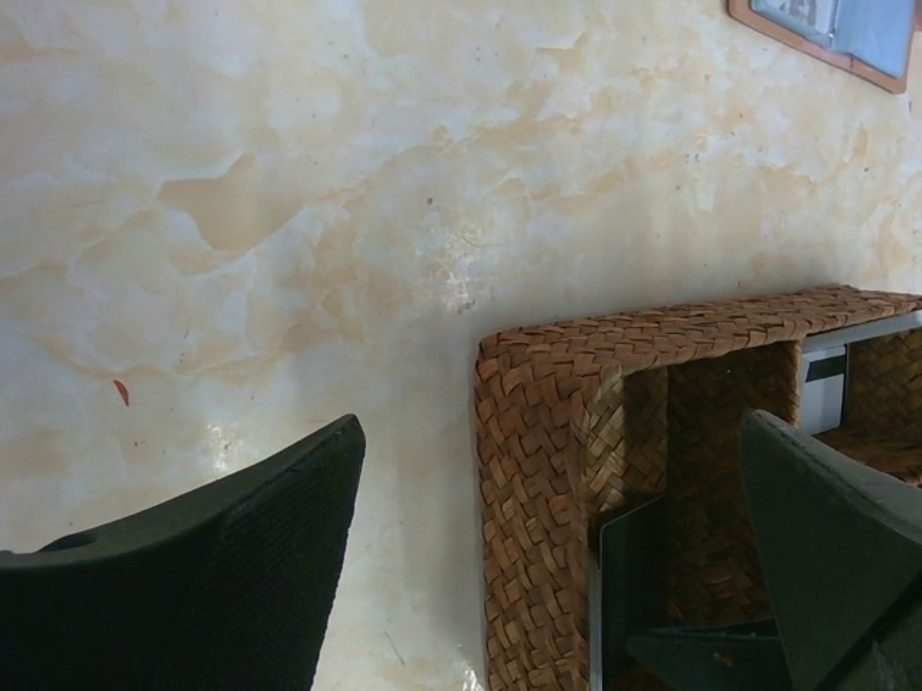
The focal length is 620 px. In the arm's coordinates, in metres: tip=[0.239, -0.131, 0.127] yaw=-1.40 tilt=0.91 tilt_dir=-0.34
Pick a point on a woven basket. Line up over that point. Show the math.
Woven basket: at (584, 387)
Where the gripper would land: (401, 366)
Gap right in the image ≈ 0.034 m
Gap up in the image ≈ 0.000 m
Image right, in the arm's axes = (cos(yaw), sin(yaw)) = (cos(-1.40), sin(-1.40)) = (0.170, -0.985)
Image up, in the arm's axes = (-sin(yaw), cos(yaw)) = (0.985, 0.170)
Move = gap right · image right + gap up · image up = 0.034 · (0.170, -0.985) + 0.000 · (0.985, 0.170) = (0.006, -0.033) m
New position = tip + move = (0.239, -0.131) + (0.006, -0.033) = (0.245, -0.164) m
Length of the move = √(0.006² + (-0.033)²) = 0.034 m
Lined up before the move (within 0.02 m)? 0.034 ≥ 0.02, so no
